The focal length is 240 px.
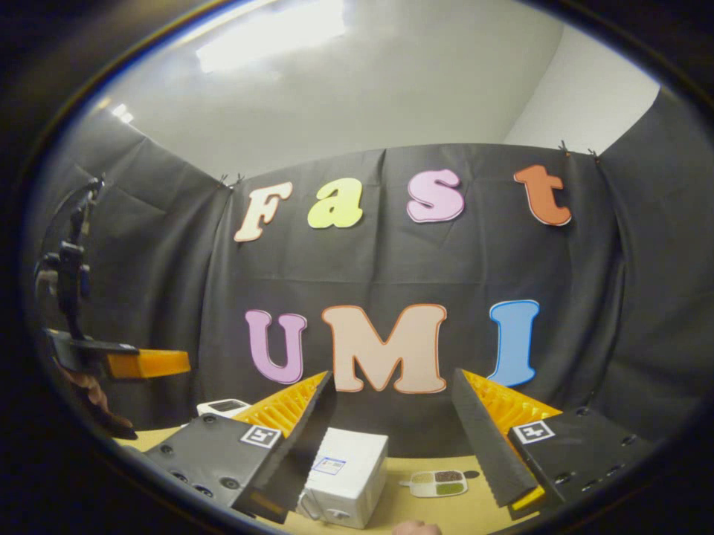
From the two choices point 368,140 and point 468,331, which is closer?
point 468,331

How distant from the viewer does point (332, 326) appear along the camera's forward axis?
71.9cm

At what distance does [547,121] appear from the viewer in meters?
0.810

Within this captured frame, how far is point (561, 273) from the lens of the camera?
0.516 metres

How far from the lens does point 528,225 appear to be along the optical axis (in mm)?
578

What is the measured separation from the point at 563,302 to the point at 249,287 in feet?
3.574

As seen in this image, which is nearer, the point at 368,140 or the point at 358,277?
the point at 358,277

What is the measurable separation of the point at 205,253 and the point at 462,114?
207.2 cm

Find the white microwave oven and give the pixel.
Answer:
(351,475)

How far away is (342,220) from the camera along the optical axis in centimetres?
80.5

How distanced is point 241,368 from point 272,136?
218.4cm

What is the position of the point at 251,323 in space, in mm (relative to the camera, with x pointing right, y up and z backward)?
(-401, -232, -808)

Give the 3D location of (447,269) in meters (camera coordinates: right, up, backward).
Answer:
(0.258, -0.006, -0.646)

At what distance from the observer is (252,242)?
927 millimetres

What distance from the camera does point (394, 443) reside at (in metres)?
0.559

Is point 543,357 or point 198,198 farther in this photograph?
point 198,198

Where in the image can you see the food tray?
(439, 484)

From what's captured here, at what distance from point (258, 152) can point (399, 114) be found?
58.01 inches

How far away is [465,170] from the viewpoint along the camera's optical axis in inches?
27.34
